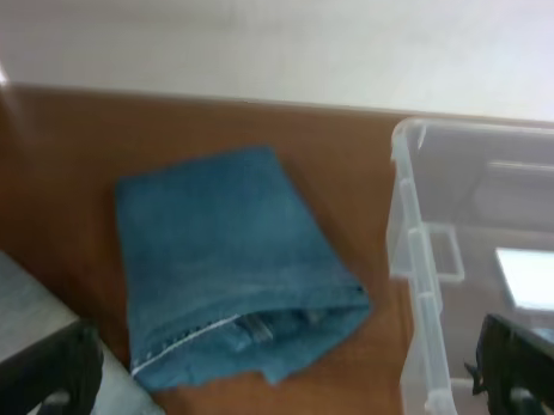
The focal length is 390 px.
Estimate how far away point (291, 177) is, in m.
0.51
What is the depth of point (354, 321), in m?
0.34
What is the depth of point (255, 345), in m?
0.32
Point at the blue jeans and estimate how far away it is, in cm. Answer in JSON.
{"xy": [248, 300], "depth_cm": 31.1}
